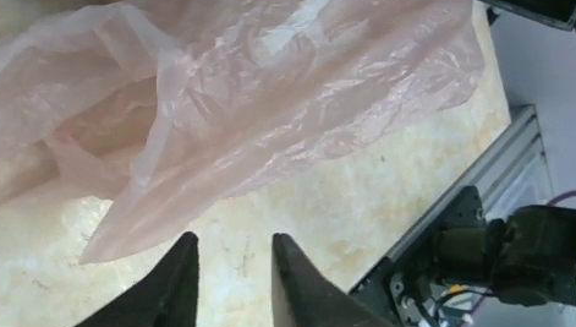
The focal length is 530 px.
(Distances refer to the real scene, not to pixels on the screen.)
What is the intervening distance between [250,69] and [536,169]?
0.655 meters

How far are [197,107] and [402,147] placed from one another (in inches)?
14.02

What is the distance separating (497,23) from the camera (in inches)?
29.82

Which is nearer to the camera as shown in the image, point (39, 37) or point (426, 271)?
point (39, 37)

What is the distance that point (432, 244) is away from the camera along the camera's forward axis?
575mm

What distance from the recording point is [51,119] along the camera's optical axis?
28.1cm

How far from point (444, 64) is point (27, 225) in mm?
246

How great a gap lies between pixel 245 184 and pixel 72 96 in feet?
0.366

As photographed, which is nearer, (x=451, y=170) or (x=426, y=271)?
(x=426, y=271)

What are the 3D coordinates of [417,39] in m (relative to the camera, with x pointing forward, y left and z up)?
(0.267, -0.062, 0.060)

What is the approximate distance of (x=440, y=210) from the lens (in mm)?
604

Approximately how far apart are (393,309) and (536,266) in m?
0.137

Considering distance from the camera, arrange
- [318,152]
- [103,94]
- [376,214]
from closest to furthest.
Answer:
[318,152], [103,94], [376,214]

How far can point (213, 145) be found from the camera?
249 millimetres

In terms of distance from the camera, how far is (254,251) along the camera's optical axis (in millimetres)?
417

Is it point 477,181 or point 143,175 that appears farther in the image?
point 477,181

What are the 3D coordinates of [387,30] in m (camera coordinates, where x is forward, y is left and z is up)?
(0.265, -0.047, 0.065)

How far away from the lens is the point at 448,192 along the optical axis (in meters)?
0.625

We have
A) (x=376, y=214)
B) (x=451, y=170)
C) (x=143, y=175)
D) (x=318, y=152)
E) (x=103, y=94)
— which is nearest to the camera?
(x=143, y=175)

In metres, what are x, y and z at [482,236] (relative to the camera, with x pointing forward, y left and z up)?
(0.545, -0.192, -0.073)

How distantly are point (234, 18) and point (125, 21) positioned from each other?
52mm

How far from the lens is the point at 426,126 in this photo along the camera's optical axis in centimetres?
59.2

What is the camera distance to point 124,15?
0.810 ft
